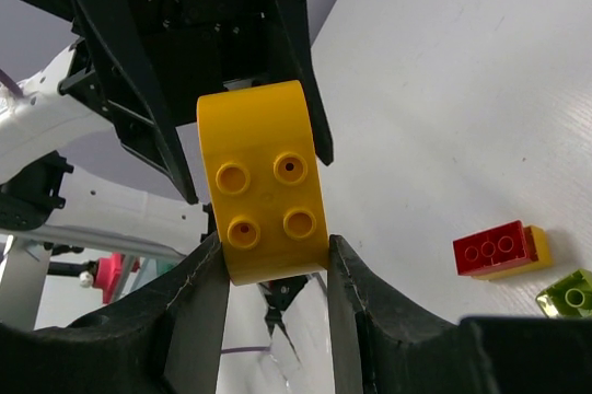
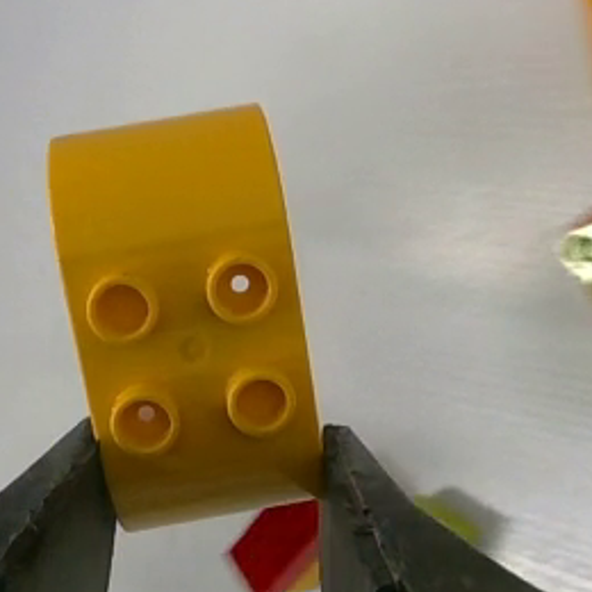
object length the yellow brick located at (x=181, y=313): 61 mm
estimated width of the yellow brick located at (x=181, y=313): 32 mm
